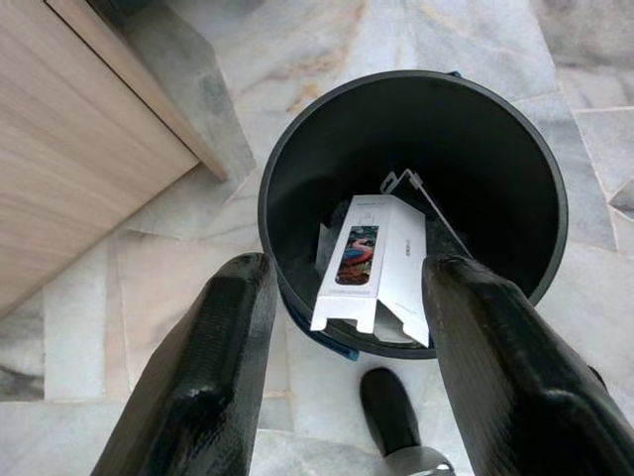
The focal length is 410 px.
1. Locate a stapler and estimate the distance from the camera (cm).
The camera can't see the stapler from here.
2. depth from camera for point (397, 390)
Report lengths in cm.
Somewhere near 60.1 centimetres.
